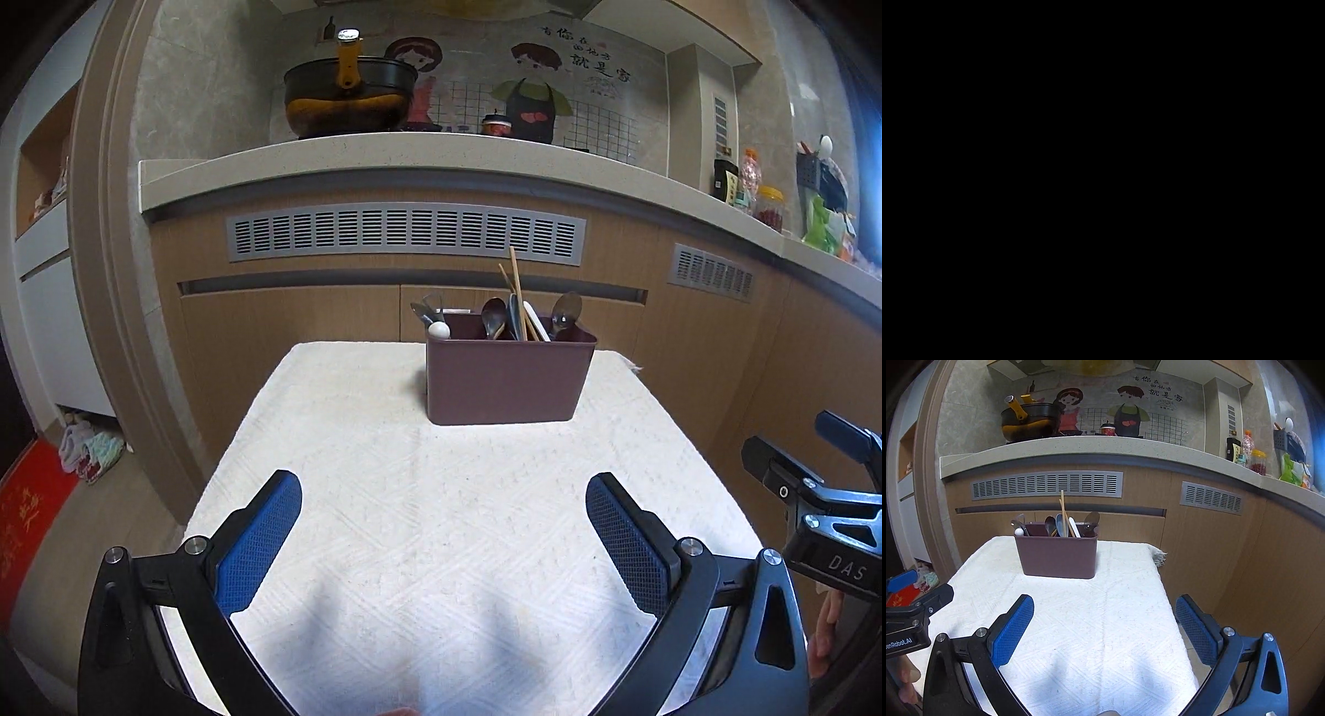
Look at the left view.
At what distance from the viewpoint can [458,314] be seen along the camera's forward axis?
1.274 feet

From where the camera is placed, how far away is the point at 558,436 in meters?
0.367

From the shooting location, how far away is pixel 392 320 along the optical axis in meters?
0.550

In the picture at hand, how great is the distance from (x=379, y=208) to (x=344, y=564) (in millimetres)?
459

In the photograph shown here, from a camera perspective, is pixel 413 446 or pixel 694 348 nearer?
pixel 413 446

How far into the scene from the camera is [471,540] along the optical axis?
0.247 metres

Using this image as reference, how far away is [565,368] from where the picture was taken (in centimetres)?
35.1

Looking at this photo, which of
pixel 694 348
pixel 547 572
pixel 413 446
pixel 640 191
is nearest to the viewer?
pixel 547 572

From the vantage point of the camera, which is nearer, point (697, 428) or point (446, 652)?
point (446, 652)

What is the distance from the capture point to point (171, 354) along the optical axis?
0.552m

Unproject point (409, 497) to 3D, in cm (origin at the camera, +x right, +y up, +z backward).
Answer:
(-2.9, -11.0, -28.4)

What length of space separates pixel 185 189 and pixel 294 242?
0.787 feet

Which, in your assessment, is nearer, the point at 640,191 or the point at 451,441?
the point at 451,441

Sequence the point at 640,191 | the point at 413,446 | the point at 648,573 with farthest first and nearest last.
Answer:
the point at 640,191 > the point at 413,446 > the point at 648,573

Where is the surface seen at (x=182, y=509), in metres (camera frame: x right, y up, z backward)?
(-0.692, -0.365, -0.651)

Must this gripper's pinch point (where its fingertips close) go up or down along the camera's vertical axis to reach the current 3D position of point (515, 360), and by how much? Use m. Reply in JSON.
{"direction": "up", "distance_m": 0.047}

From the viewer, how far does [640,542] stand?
7.0 centimetres

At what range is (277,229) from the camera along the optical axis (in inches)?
18.22

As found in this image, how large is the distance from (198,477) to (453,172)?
33.04 inches

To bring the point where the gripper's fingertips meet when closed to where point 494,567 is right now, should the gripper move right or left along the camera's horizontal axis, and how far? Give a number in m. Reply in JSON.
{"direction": "right", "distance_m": 0.039}

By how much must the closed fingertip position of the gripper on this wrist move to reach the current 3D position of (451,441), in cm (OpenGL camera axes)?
(0.9, -3.8, -22.2)

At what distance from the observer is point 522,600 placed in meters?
0.198

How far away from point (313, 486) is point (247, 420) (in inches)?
5.41

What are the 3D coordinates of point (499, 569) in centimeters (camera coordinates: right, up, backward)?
(4.4, -14.8, -22.3)

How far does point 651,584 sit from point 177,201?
715mm

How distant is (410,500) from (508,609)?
12.7cm

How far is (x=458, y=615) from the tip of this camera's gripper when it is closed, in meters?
0.144
